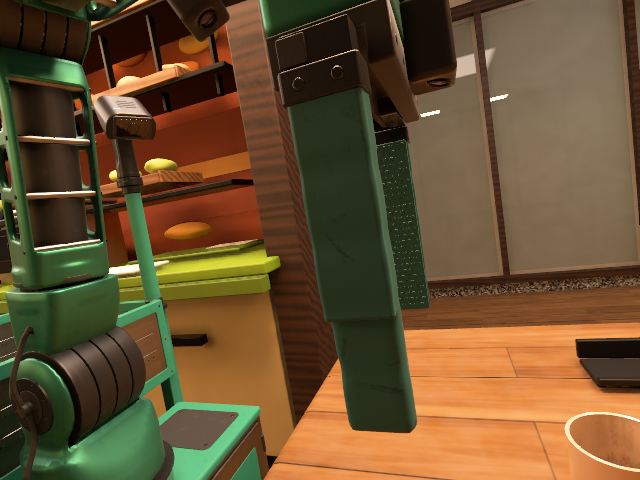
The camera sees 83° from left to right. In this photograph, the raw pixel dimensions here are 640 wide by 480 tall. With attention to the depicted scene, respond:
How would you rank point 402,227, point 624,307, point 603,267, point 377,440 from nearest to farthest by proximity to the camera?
point 402,227 → point 377,440 → point 624,307 → point 603,267

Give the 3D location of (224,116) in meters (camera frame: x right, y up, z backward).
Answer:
(-0.562, 0.727, -2.123)

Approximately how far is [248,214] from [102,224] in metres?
1.728

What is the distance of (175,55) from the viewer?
2177mm

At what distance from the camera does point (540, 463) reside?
457mm

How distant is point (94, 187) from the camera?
1.500 ft

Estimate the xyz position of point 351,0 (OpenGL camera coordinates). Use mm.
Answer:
(11, 82, -123)

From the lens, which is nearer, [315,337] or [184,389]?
[315,337]

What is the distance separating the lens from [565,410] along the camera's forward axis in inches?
21.59

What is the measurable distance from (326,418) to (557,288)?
3534 mm

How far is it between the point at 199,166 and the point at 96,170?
1.857m

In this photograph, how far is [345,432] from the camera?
22.90 inches

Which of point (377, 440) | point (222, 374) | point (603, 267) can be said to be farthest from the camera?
point (603, 267)

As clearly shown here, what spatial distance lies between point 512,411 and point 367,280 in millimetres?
590

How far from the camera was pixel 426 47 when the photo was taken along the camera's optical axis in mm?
161

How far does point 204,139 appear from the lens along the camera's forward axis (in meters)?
2.189

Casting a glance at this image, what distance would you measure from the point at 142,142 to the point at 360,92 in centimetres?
258.5

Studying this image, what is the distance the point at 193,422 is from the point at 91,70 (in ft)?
7.953

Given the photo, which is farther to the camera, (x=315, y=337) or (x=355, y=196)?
(x=315, y=337)

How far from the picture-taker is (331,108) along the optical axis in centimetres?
11.4

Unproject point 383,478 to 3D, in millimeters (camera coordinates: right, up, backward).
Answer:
(84, -314, -475)

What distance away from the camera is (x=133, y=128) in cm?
71.9

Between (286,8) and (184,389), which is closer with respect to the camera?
(286,8)
